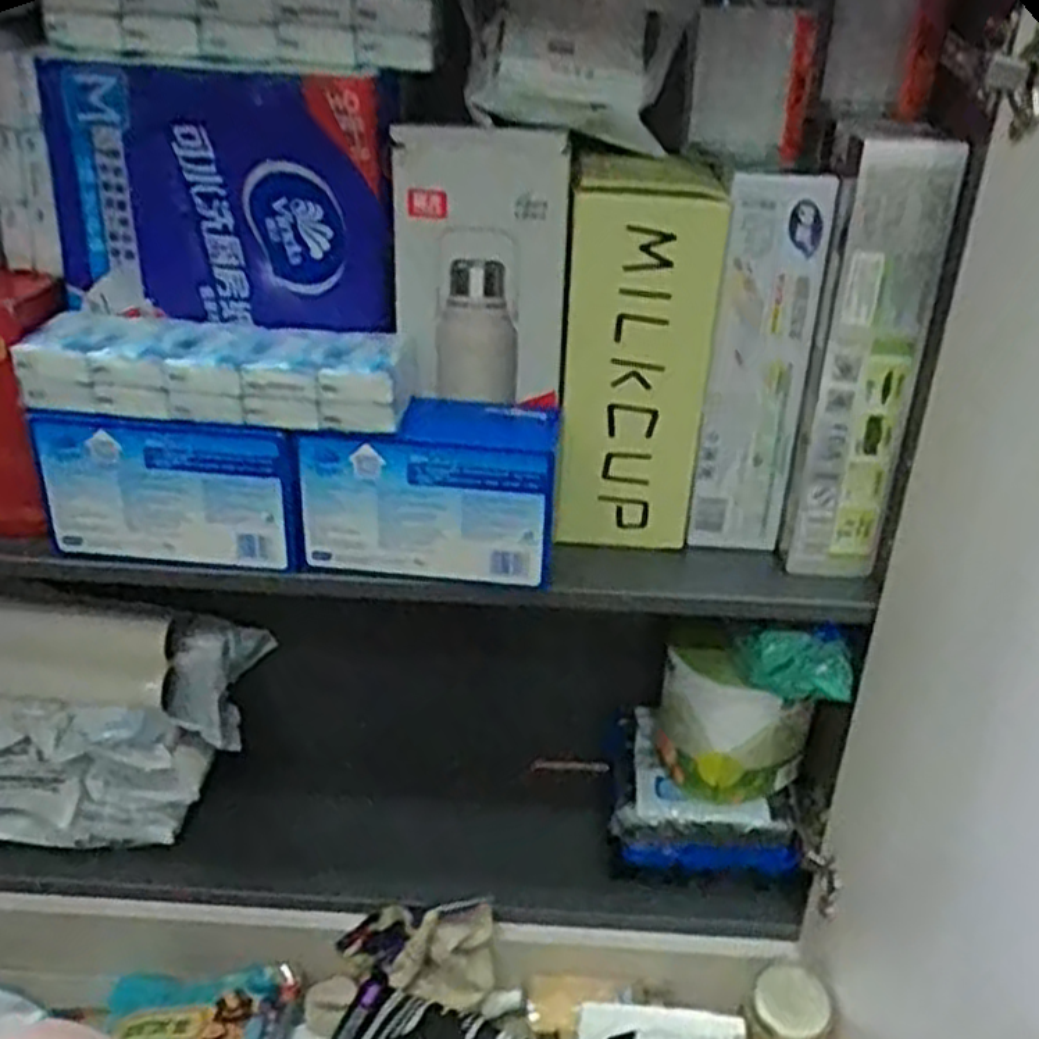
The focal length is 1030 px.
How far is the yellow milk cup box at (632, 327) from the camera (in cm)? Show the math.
Opposite edges: (655, 159), (630, 547)
Real span: about 30.2 cm
Apparent span = sqrt((655 - 630)^2 + (547 - 159)^2) = 389 px
Distance from the camera = focal length * real span / apparent span = 1030 * 30.2 / 389 = 80.0 cm
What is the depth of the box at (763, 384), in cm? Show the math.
Opposite edges: (785, 174), (740, 550)
Real span: about 28.8 cm
Apparent span = sqrt((785 - 740)^2 + (550 - 174)^2) = 379 px
Distance from the camera = focal length * real span / apparent span = 1030 * 28.8 / 379 = 78.3 cm
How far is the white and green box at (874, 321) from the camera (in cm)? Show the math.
Opposite edges: (905, 127), (831, 577)
Real span: about 32.8 cm
Apparent span = sqrt((905 - 831)^2 + (577 - 127)^2) = 456 px
Distance from the camera = focal length * real span / apparent span = 1030 * 32.8 / 456 = 74.1 cm
